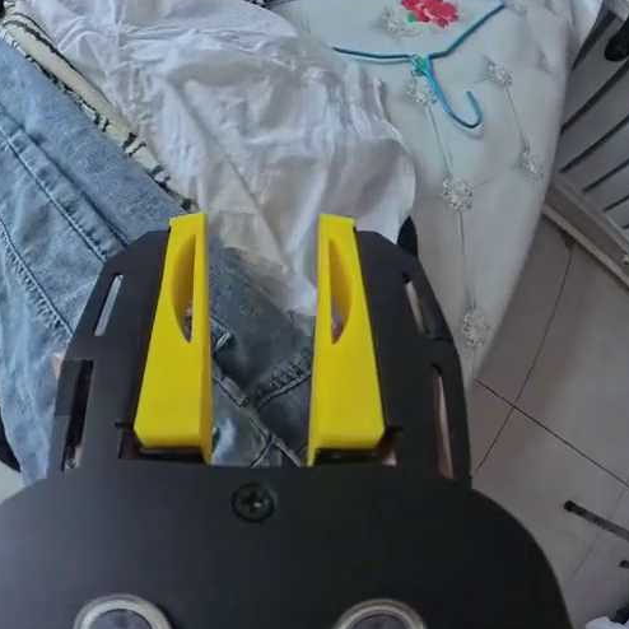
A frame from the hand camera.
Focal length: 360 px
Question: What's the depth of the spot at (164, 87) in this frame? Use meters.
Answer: approx. 0.165 m

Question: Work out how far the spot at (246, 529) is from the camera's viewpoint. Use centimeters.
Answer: approx. 4.9 cm

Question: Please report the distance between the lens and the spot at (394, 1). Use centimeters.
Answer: approx. 30.1 cm

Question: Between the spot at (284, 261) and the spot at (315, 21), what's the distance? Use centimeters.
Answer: approx. 27.7 cm

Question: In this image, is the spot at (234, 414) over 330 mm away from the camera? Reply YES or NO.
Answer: NO

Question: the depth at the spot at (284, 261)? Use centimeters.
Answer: approx. 19.1 cm

